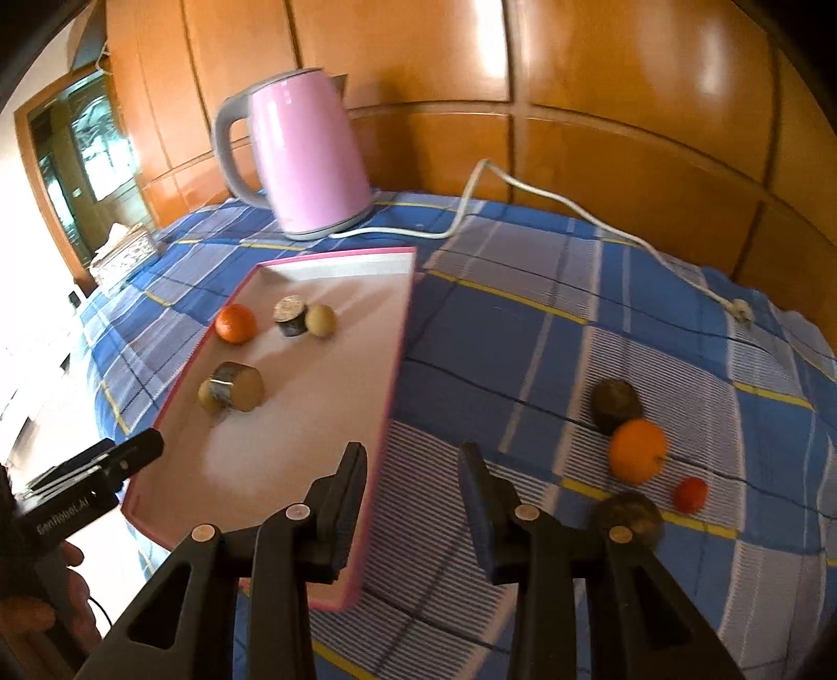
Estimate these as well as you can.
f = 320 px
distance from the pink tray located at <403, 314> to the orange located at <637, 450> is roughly 7 inches
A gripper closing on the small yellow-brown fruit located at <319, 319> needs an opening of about 1 inch.
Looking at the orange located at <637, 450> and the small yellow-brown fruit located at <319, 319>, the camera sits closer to the orange.
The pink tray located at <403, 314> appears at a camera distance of 9 inches.
